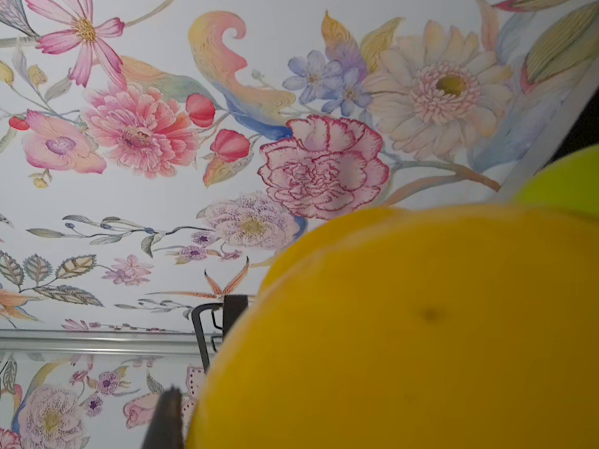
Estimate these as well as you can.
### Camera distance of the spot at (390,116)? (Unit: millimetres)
392 mm

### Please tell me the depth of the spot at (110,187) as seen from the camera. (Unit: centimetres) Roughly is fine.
44 cm

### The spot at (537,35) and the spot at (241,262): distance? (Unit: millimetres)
395 mm

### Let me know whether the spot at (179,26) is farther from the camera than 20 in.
nope

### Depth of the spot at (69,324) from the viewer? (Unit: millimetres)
732 mm

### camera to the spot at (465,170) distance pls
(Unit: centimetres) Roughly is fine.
46 cm

